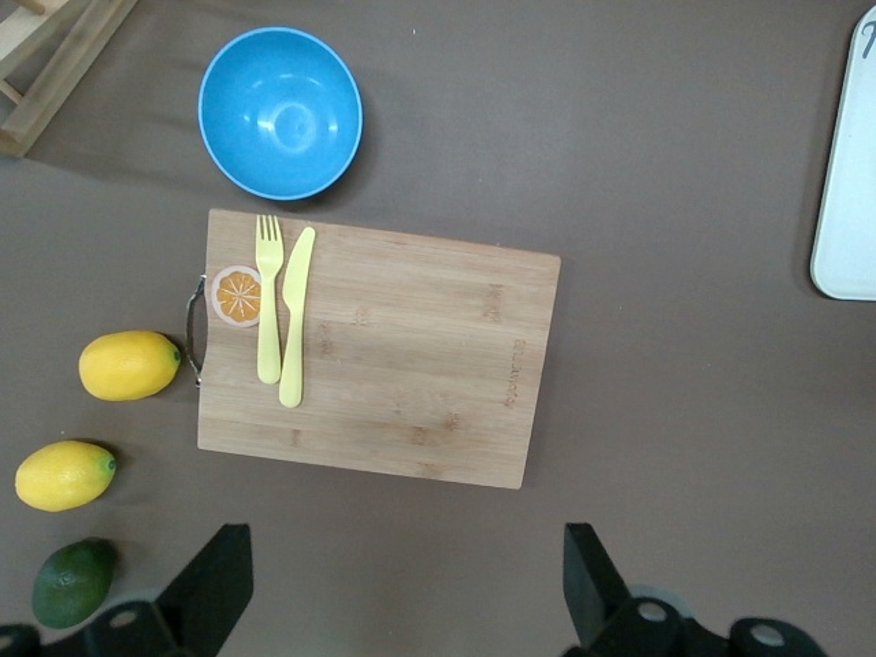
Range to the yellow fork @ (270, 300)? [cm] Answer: Depth: 49.5 cm.
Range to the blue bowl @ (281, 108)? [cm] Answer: Depth: 47.2 cm.
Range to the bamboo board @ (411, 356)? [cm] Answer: Depth: 51.1 cm.
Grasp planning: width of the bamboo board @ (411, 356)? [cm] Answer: That'd be about 32.3 cm.
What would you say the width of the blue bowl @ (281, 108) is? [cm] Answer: Around 13.4 cm across.
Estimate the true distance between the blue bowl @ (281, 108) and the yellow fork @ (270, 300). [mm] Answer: Roughly 172 mm in a straight line.
